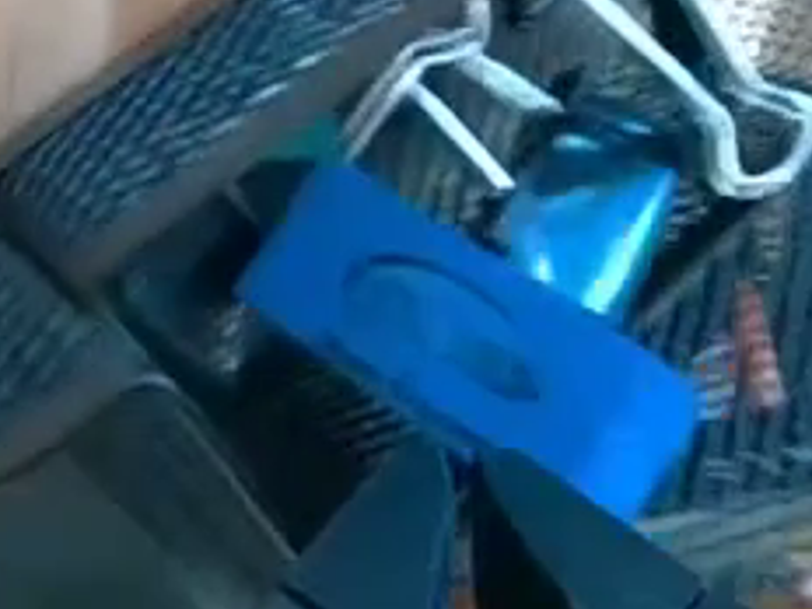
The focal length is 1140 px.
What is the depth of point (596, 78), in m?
0.142
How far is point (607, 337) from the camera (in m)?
0.112
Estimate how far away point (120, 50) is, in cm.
12.8
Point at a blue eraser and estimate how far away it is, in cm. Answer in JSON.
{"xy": [470, 348], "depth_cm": 11.4}
